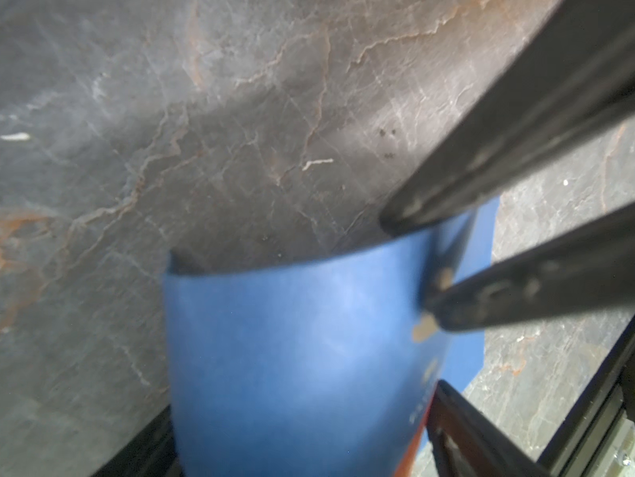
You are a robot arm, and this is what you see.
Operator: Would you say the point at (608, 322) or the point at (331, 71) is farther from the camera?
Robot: The point at (608, 322).
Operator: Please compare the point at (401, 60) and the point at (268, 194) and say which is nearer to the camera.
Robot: The point at (268, 194).
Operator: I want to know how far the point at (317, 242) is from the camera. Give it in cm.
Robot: 11 cm.
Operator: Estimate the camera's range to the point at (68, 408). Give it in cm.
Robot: 8 cm.
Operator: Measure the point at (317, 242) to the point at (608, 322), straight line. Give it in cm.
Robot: 28 cm.
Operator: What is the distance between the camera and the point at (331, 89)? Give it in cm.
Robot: 11 cm.
